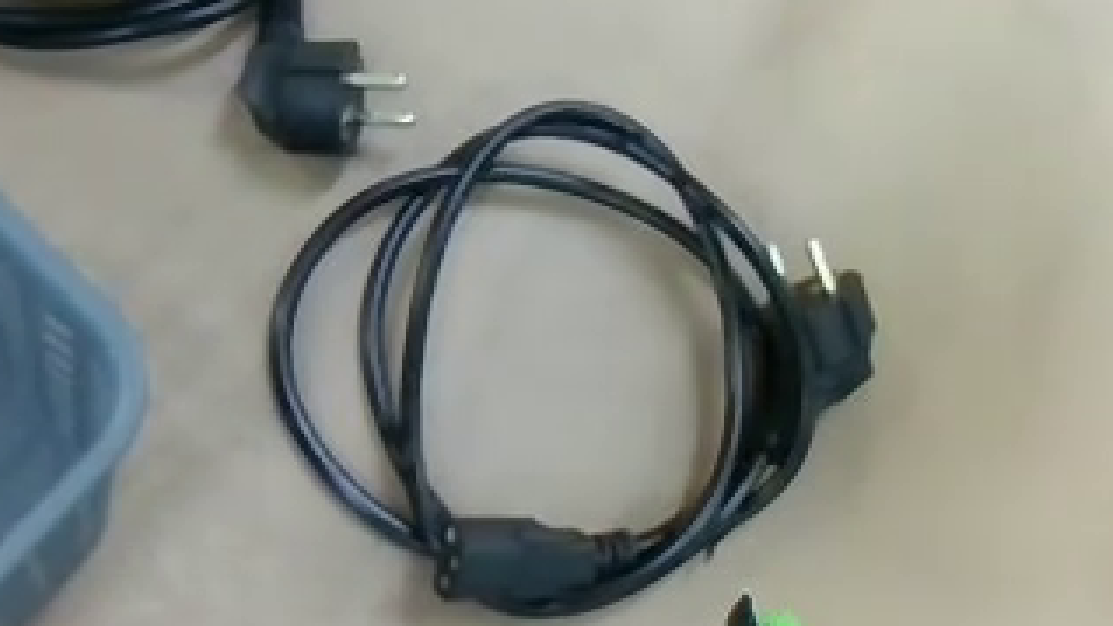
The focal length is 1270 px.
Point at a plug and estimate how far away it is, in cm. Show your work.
Position in the image: (306, 85)
Edge pixels: (274, 143), (356, 43)
Apparent size = √((356 − 274)² + (143 − 43)²) = 129 px
Real size ≈ 4.2 cm
Distance = focal length × real size ÷ apparent size = 1270 × 4.2 ÷ 129 = 41.3 cm
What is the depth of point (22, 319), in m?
0.293
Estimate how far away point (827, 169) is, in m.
0.444
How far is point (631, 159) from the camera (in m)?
0.430
